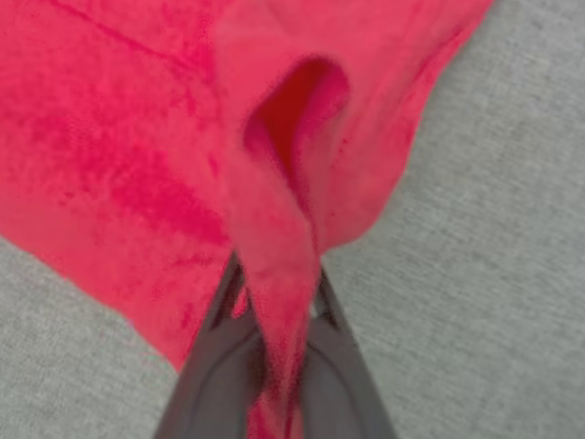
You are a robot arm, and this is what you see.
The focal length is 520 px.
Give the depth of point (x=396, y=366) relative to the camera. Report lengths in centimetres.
15.8 centimetres

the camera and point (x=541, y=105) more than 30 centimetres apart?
no

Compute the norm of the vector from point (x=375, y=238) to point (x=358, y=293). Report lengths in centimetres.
1.7 centimetres

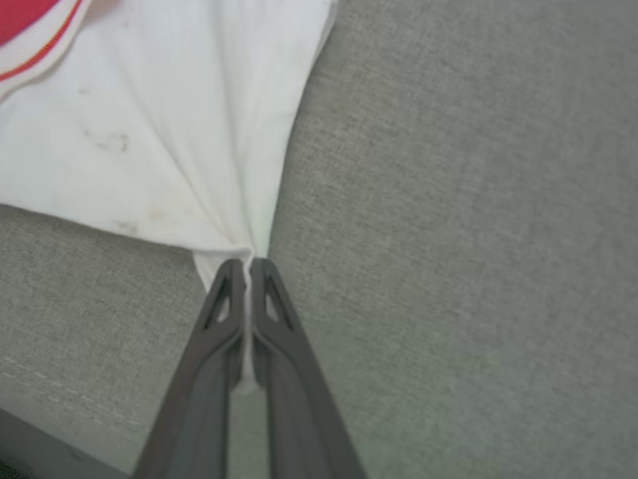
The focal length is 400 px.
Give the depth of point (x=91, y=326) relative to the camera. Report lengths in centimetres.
12.0 centimetres

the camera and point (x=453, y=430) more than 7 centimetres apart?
yes

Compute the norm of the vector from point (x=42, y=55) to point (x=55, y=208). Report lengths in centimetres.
5.1 centimetres

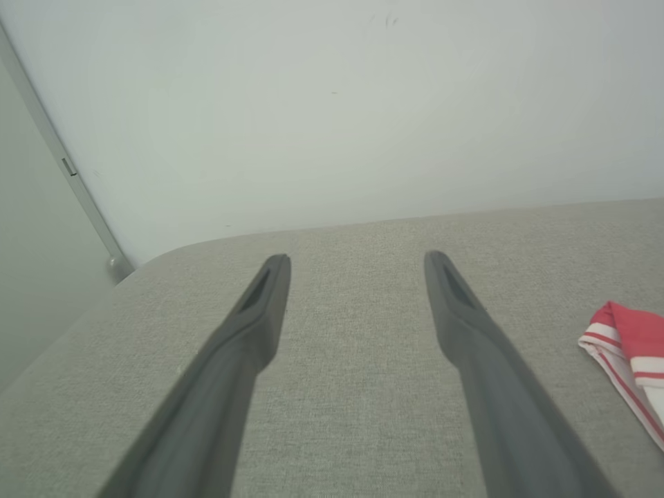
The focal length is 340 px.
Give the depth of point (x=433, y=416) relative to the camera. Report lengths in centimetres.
20.8 centimetres

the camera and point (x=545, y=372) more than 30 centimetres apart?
no

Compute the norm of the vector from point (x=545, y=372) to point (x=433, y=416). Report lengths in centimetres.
8.3 centimetres

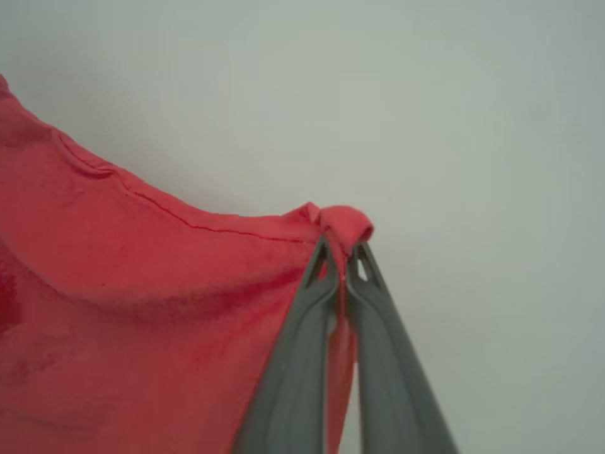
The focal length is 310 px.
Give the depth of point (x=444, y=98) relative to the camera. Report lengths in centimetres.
26.6 centimetres

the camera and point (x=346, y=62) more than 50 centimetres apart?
no

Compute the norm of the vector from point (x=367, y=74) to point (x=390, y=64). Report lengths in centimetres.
2.3 centimetres

